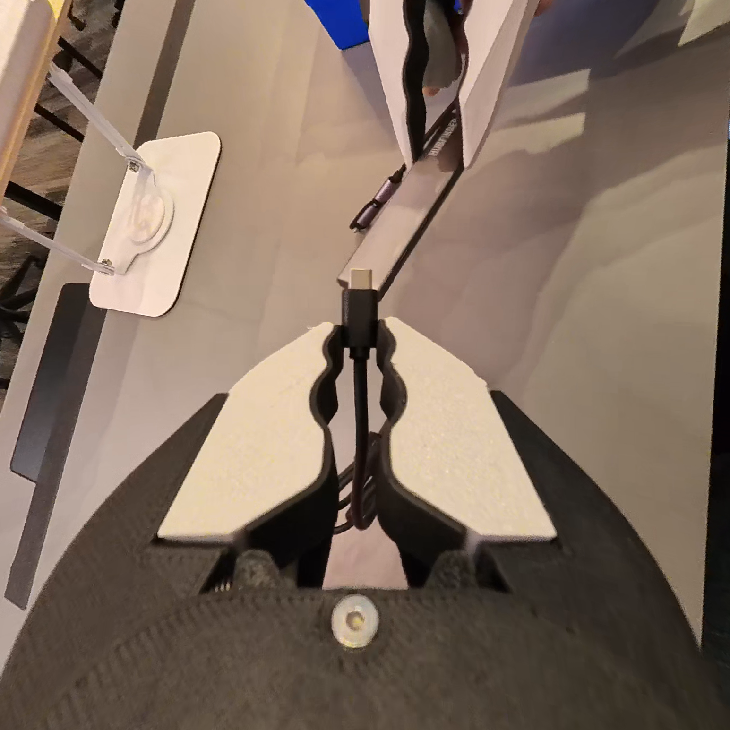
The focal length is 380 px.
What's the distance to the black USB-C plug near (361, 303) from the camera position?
131 millimeters

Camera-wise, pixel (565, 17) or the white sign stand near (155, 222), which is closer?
pixel (565, 17)

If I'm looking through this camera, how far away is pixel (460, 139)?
176 millimeters

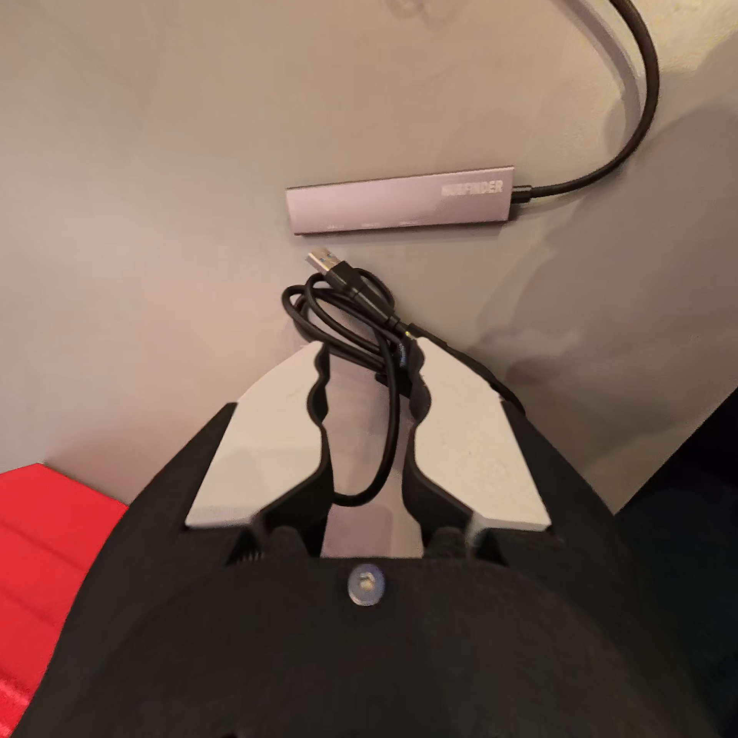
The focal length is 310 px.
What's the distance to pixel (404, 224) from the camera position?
148 millimeters

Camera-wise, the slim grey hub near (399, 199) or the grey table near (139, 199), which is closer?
the slim grey hub

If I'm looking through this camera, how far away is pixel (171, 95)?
171 millimeters

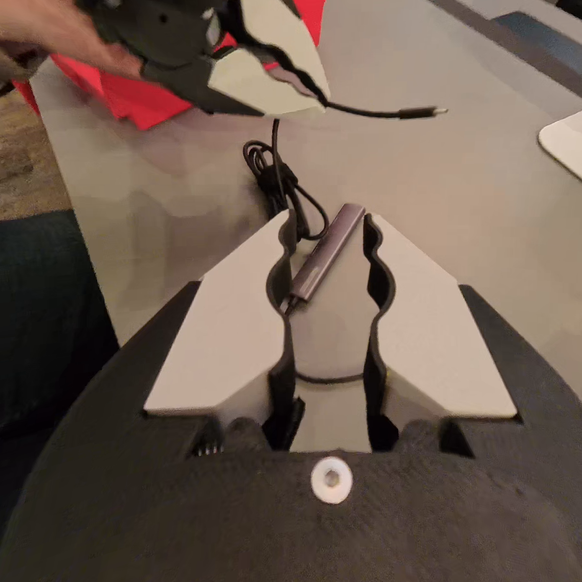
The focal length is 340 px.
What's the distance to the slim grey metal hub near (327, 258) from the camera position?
275 millimeters

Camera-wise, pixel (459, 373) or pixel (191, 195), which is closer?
pixel (459, 373)

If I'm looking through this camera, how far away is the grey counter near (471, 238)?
288 millimeters

